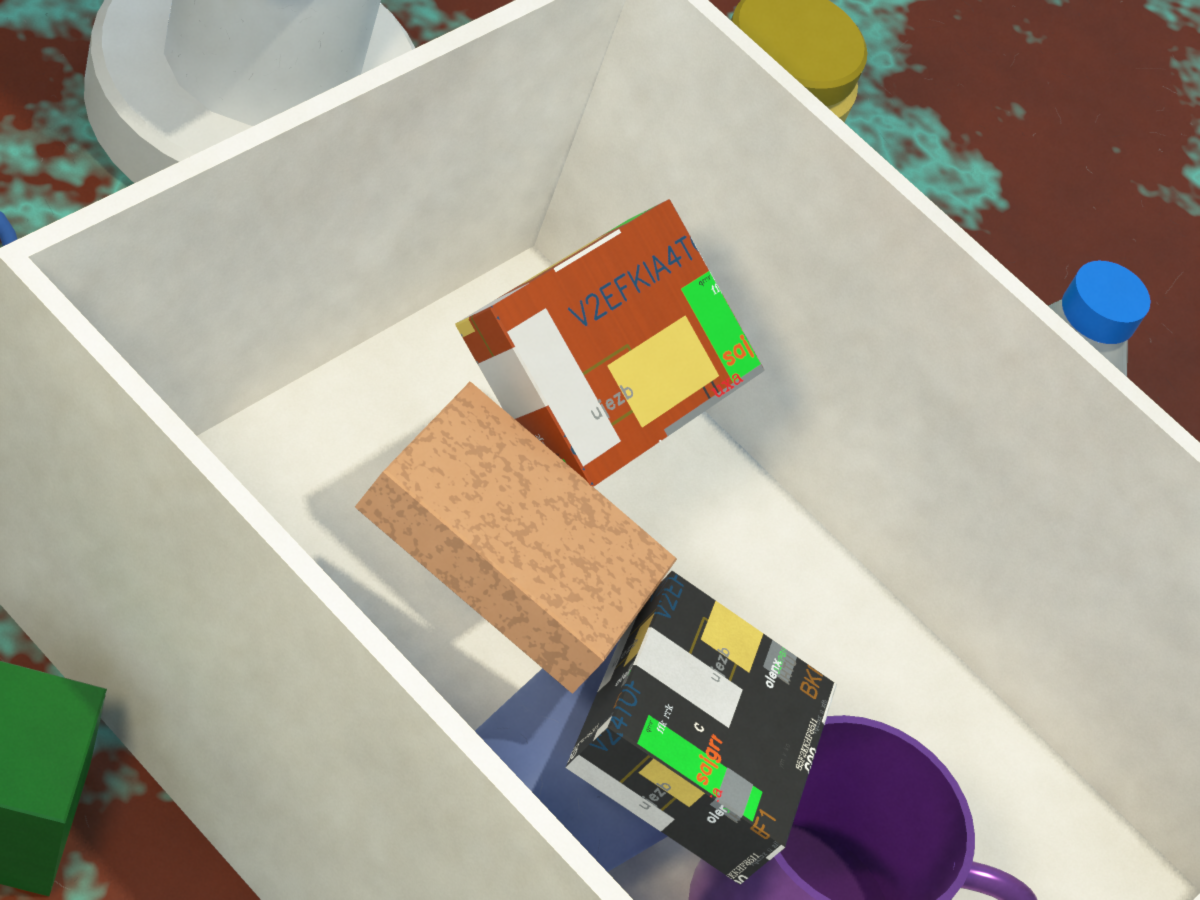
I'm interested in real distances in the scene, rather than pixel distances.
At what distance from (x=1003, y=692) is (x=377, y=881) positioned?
309mm

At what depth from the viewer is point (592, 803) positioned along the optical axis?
0.849 meters

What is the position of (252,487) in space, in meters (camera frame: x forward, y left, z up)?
(0.972, 0.133, -0.014)

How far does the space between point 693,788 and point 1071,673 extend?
0.231 m

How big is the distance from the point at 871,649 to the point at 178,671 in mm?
299

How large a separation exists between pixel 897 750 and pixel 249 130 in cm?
31.1

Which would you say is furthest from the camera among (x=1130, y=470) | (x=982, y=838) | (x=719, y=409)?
(x=719, y=409)

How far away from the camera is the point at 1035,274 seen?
1.166 metres

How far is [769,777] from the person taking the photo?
818 mm

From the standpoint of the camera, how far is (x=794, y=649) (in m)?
0.995

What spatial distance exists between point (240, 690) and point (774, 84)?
308mm

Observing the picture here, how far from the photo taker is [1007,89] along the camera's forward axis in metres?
1.240

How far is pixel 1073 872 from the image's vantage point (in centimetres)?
96.7

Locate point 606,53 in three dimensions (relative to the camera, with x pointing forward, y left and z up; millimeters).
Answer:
(999, -3, 156)

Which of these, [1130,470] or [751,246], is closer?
[1130,470]

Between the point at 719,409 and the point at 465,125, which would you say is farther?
the point at 719,409

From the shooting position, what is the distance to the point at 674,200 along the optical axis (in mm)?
1011

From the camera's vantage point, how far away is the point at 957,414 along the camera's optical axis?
3.125 feet

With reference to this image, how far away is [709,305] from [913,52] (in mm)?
377

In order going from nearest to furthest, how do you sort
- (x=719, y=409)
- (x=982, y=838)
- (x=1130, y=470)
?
(x=1130, y=470)
(x=982, y=838)
(x=719, y=409)

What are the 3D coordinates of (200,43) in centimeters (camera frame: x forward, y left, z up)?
(102.1, 16.1, 16.4)

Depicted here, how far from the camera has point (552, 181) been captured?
3.453ft

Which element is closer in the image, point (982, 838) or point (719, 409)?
point (982, 838)
